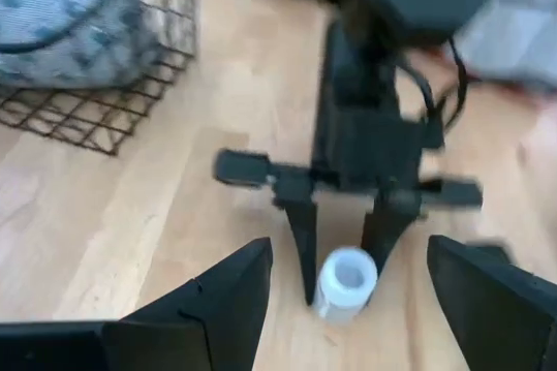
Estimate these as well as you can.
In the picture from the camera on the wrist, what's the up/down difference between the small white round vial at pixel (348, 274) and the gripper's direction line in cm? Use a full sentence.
Measured in the wrist cam image, the small white round vial at pixel (348, 274)'s vertical distance from the end effector's aim line is 5.6 centimeters down.
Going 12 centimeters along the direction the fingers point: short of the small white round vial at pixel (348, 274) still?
Nope.
